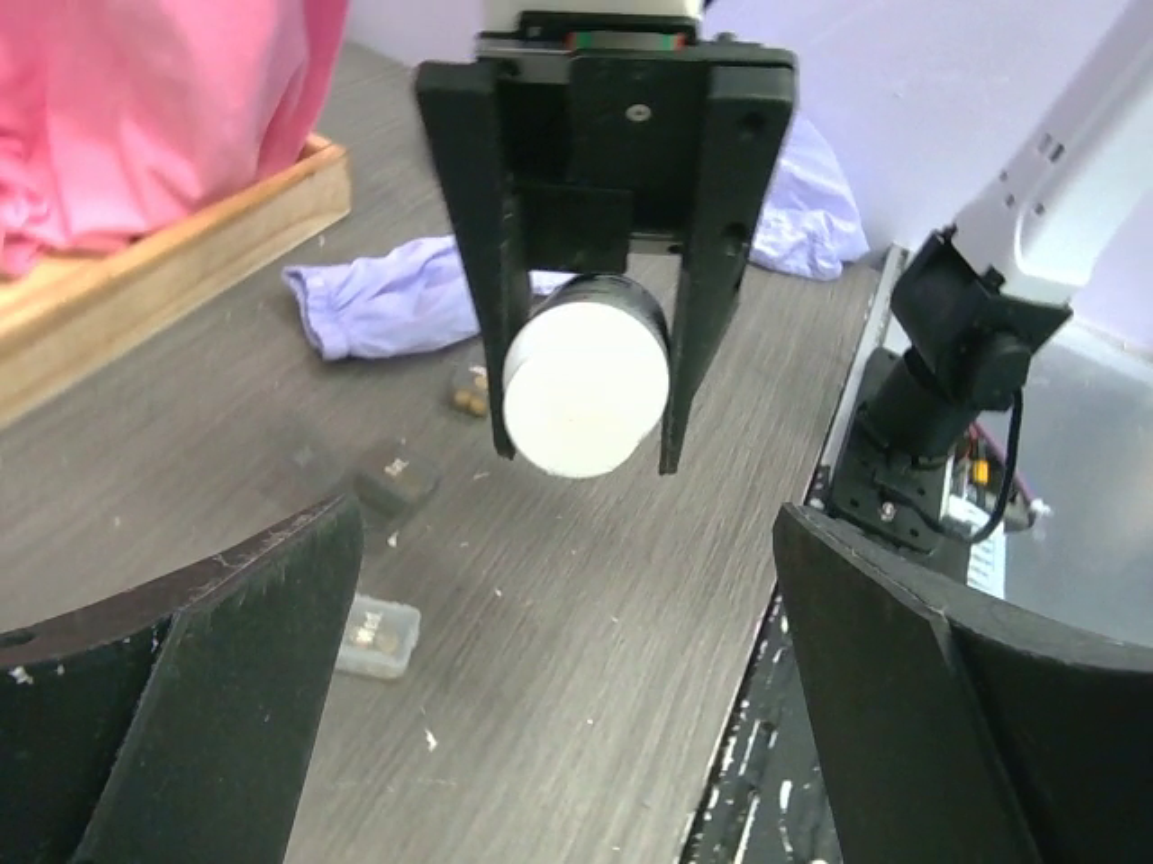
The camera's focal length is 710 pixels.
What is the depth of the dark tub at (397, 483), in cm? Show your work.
Physical size: about 3.6 cm
Edge pixels: (373, 509), (410, 451)
Apparent size = sqrt((410 - 373)^2 + (509 - 451)^2) = 69 px
Depth = focal length * physical size / apparent size = 710 * 3.6 / 69 = 37.0 cm
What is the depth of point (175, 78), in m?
0.41
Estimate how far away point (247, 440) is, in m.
0.39
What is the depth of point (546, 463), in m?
0.20
